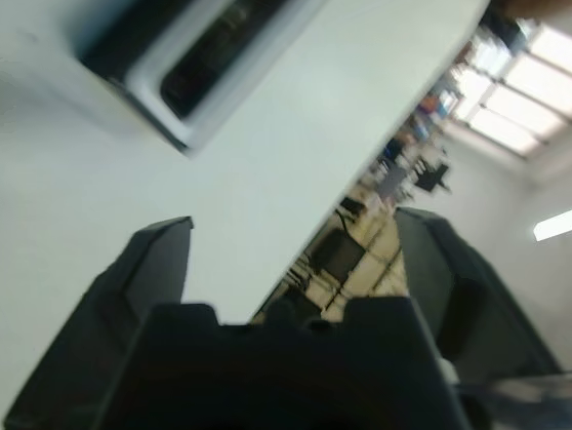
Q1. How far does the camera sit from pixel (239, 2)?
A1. The depth is 0.11 meters.

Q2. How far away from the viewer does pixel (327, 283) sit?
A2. I'd say 2.84 meters.

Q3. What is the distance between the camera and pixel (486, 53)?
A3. 4.25 meters or so.

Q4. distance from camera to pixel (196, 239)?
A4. Close to 0.24 meters.

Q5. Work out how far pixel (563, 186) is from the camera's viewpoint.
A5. Roughly 3.91 meters.

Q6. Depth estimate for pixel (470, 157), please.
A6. Close to 4.46 meters.

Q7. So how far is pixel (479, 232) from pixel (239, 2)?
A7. Looks like 4.81 meters.

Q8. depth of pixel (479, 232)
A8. It's about 4.11 meters away.

